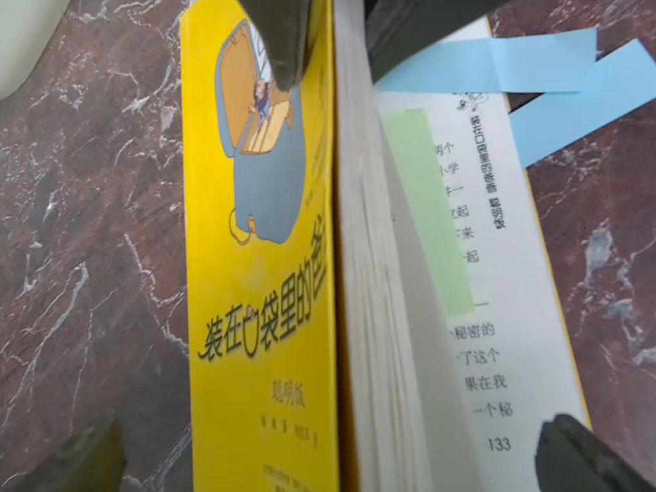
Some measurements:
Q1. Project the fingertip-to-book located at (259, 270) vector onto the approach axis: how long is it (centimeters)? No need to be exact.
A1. The book located at (259, 270) is 7 centimeters ahead.

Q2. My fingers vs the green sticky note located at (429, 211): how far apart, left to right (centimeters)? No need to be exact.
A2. I'd say 4 centimeters to the right.

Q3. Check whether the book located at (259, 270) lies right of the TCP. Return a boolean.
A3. False

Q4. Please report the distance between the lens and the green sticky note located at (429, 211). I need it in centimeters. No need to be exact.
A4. Roughly 17 centimeters.

